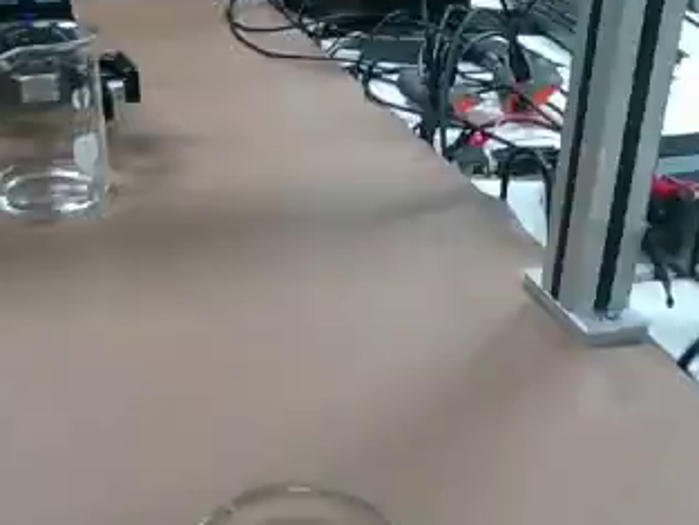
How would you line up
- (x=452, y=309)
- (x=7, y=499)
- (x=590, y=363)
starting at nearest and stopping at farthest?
1. (x=7, y=499)
2. (x=590, y=363)
3. (x=452, y=309)

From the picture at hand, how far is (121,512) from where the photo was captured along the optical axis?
0.347 m

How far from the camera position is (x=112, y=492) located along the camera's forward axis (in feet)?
1.169

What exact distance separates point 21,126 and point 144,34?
2.166ft

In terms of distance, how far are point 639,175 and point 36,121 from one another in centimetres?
37.9

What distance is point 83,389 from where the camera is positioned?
1.388 ft

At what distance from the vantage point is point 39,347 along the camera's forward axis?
459mm

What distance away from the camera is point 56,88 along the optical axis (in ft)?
1.847

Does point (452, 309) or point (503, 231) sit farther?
point (503, 231)

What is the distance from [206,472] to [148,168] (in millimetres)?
393

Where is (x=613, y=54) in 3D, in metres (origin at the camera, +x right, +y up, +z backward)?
(0.130, 0.102, -0.429)

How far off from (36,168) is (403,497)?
365 millimetres

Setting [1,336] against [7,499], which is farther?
[1,336]

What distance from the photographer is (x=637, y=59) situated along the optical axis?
1.408 ft

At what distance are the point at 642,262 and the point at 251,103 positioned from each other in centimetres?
46.0

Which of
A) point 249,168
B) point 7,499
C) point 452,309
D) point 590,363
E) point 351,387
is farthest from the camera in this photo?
point 249,168

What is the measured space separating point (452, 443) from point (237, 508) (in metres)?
0.261

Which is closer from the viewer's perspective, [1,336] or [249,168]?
[1,336]

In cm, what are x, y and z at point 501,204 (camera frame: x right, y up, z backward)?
(11.5, 4.4, -65.7)

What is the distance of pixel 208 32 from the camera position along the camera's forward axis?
1.217 meters

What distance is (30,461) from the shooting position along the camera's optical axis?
0.373 metres

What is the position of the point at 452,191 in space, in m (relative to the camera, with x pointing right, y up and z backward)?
(0.081, 0.056, -0.682)

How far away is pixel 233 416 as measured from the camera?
407 millimetres
